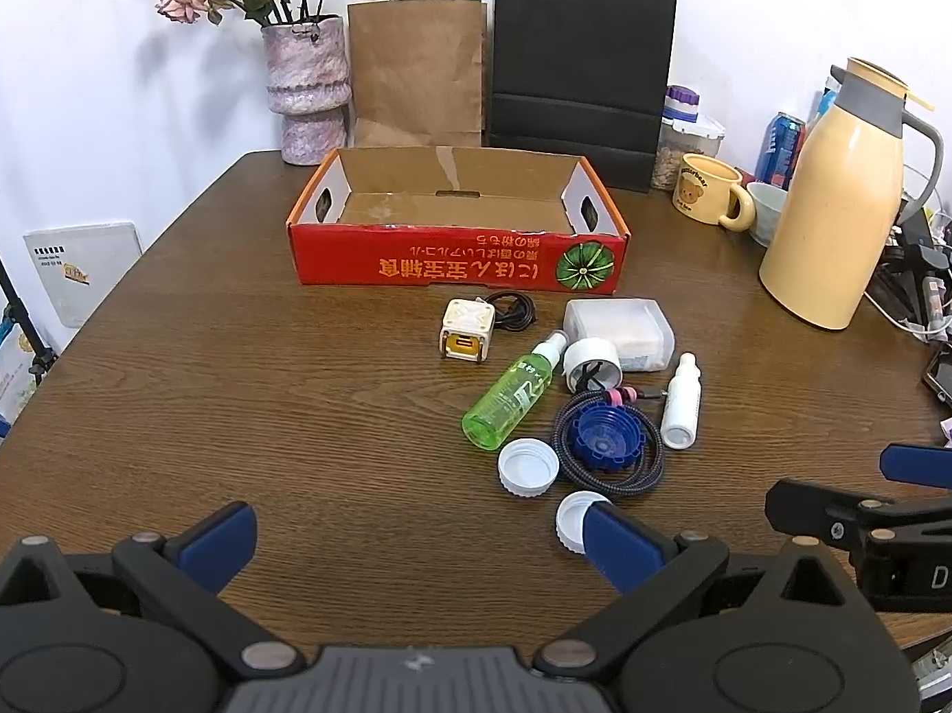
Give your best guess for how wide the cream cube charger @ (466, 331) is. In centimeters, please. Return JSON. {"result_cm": 4.0}
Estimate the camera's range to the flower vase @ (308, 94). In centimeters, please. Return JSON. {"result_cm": 66.4}
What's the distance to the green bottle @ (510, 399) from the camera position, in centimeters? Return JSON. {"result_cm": 35.8}
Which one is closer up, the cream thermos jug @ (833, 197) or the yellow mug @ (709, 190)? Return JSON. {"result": "cream thermos jug"}
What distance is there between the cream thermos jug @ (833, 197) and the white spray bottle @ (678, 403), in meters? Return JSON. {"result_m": 0.316}
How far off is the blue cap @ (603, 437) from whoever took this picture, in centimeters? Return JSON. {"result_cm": 35.2}
